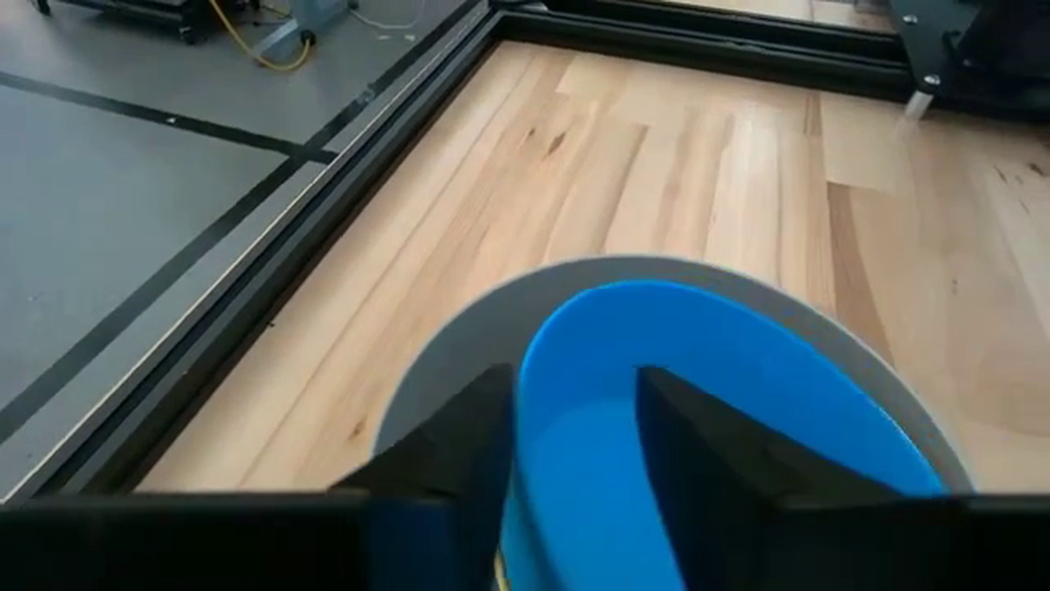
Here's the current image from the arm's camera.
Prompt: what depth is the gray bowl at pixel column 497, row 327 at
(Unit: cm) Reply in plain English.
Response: Depth: 17.5 cm.

